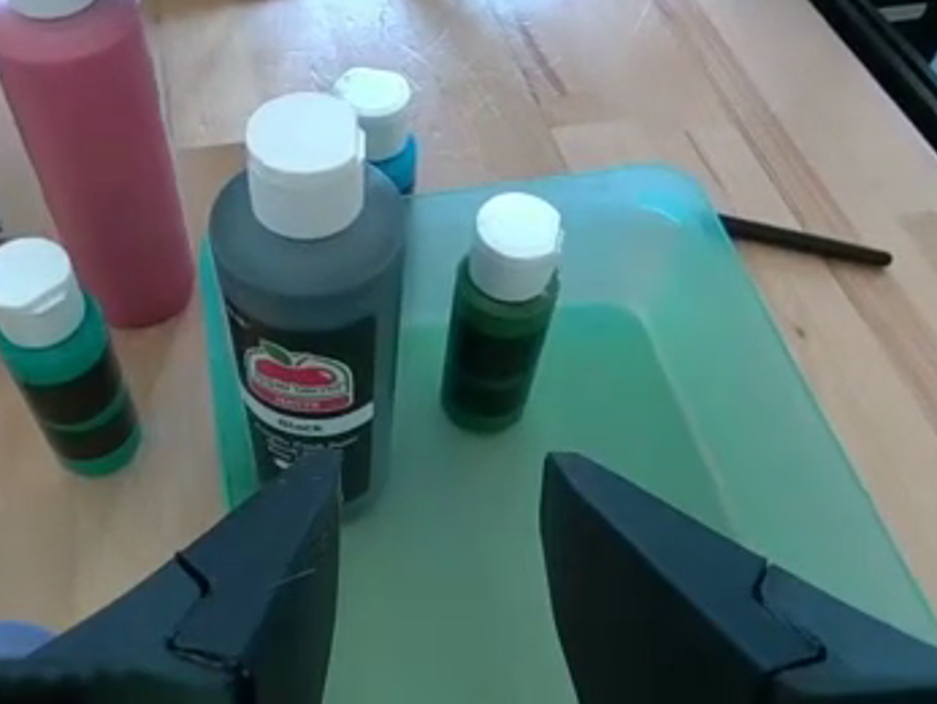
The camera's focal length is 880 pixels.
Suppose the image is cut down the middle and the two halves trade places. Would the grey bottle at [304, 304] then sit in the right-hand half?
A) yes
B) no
A)
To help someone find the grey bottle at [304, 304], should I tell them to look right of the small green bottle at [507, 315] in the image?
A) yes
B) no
B)
